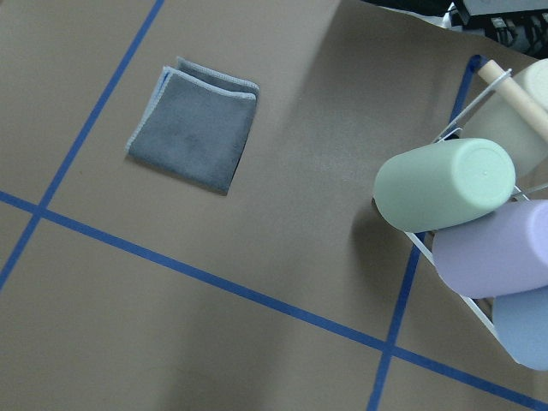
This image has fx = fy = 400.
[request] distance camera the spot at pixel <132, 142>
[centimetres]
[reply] 44.6 cm
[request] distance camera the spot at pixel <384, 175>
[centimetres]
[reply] 37.0 cm
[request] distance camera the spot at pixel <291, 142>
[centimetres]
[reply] 46.5 cm
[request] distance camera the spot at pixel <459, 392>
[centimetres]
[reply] 39.8 cm
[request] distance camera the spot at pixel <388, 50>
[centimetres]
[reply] 50.1 cm
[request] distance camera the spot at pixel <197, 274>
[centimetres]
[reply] 42.4 cm
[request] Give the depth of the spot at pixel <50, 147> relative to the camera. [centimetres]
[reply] 45.7 cm
